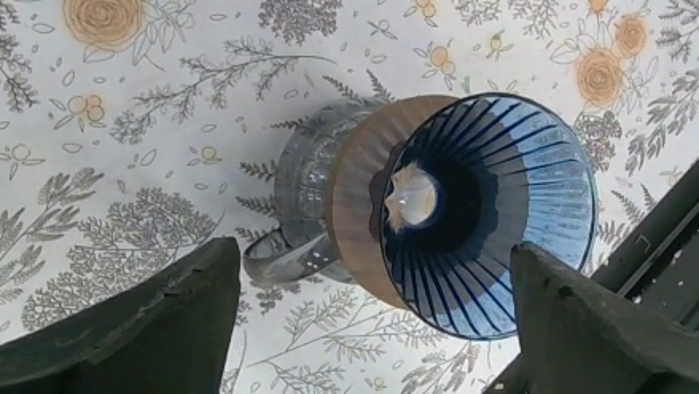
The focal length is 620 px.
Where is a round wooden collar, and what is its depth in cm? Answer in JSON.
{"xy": [365, 158], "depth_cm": 26.4}
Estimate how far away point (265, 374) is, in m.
0.370
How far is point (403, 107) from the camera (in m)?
0.273
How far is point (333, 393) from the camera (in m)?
0.386
